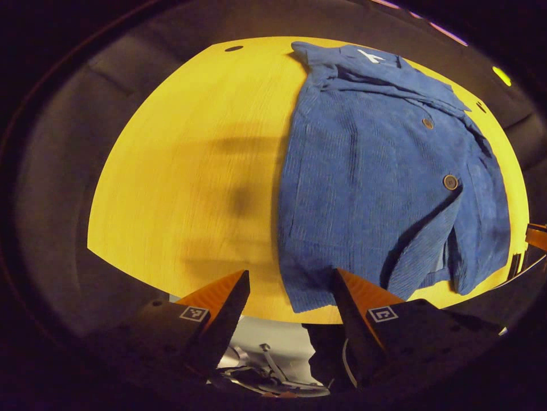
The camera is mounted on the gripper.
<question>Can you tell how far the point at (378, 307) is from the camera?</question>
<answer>about 6.7 centimeters</answer>
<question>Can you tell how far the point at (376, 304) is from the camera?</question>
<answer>about 7.5 centimeters</answer>
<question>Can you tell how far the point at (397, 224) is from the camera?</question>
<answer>about 13.8 centimeters</answer>
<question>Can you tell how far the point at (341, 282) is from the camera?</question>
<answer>about 11.6 centimeters</answer>
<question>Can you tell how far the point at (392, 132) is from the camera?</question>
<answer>about 15.3 centimeters</answer>
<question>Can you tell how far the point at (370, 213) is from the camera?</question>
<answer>about 14.5 centimeters</answer>
